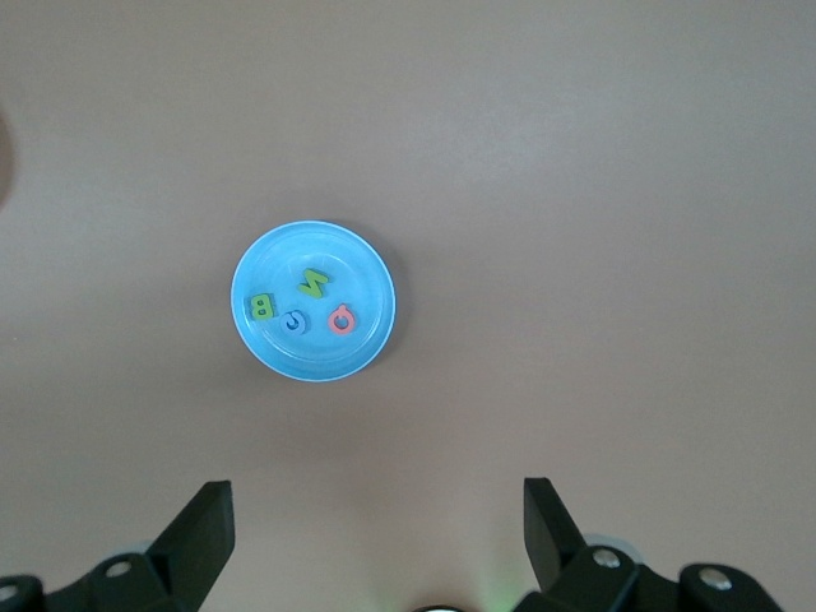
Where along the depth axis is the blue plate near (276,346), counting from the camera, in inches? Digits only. 24.5
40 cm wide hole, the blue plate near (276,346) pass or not Yes
